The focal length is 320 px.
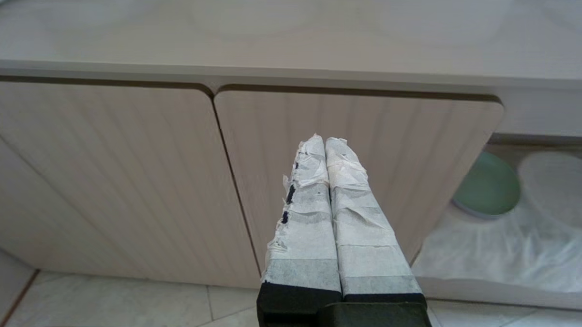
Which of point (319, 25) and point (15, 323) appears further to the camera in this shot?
point (15, 323)

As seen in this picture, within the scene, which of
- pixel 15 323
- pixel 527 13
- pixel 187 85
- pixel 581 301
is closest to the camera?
pixel 187 85

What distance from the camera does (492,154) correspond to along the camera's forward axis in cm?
86.7

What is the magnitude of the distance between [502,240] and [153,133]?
79.1cm

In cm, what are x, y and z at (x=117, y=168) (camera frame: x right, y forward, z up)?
(-32.2, 58.9, -1.0)

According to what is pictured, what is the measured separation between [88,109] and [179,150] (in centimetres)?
14.2

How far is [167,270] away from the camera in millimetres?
998

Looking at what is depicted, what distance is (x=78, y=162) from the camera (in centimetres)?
58.6

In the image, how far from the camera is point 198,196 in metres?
0.635

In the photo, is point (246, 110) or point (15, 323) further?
point (15, 323)

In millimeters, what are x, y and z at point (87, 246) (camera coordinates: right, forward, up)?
(-590, 916, -243)

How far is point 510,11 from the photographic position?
49.0cm

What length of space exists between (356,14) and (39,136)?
1.849ft

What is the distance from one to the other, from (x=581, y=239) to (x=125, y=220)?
3.538ft

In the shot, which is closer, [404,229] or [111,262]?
[404,229]

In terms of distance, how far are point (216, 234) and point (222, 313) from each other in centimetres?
45.3

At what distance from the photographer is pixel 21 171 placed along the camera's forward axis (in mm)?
635

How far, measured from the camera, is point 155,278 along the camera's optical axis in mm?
1070

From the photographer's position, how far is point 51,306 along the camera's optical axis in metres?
1.097

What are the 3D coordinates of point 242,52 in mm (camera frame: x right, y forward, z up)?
(-66, 429, 151)

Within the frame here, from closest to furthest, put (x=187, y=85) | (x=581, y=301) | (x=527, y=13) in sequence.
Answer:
1. (x=187, y=85)
2. (x=527, y=13)
3. (x=581, y=301)

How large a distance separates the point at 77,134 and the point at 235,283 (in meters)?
0.685

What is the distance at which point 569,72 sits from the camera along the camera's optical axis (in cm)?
37.8
